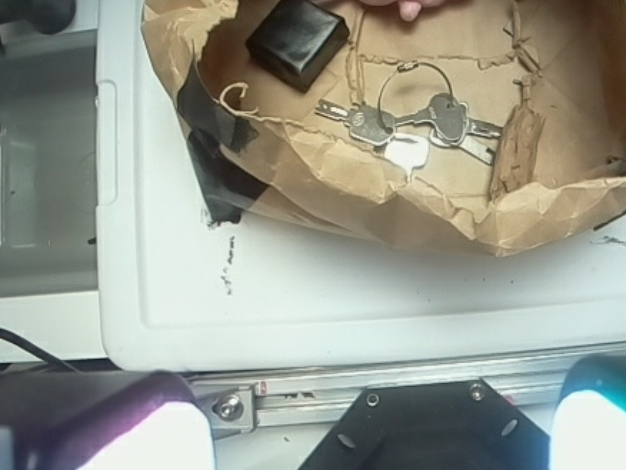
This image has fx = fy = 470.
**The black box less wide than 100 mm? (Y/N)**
Y

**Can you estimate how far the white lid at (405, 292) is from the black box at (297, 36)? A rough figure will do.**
165 mm

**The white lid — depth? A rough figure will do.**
284 mm

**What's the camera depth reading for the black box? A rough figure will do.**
276 mm

